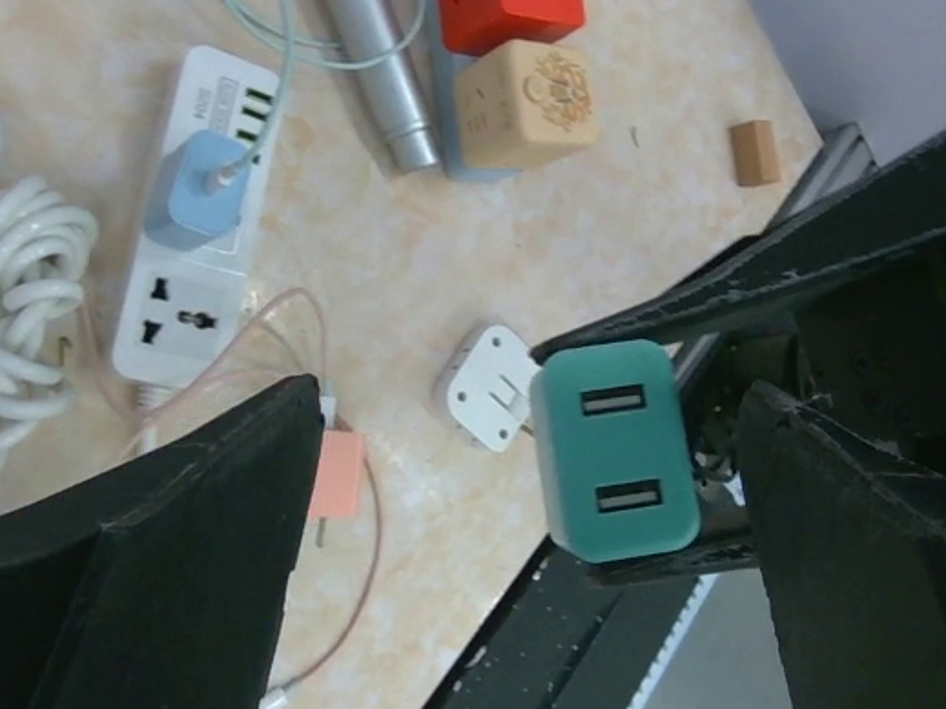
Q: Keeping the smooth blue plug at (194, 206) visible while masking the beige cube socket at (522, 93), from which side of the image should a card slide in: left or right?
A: Right
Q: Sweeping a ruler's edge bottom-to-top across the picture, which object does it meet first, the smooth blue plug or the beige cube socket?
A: The smooth blue plug
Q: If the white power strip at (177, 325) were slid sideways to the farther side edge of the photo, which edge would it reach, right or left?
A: Right
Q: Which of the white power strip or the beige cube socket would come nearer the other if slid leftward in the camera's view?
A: The beige cube socket
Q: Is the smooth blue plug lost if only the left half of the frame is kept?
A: No
